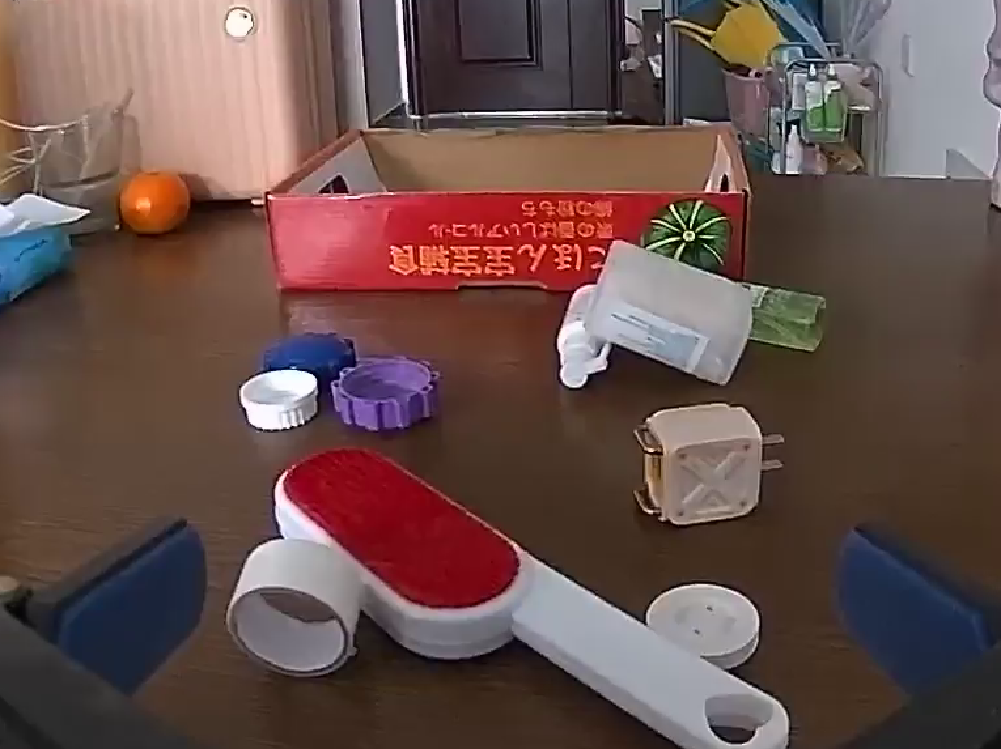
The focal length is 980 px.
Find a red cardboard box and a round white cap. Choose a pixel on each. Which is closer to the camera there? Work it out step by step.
Red cardboard box: at (445, 208), depth ~ 64.2 cm
Round white cap: at (715, 621), depth ~ 32.8 cm
Compare the depths: 32.8 < 64.2
Closer: round white cap
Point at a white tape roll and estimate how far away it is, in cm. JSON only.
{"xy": [293, 609], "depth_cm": 31.6}
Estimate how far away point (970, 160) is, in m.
1.626
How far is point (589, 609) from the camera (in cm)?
31.6
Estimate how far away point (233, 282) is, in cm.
70.4
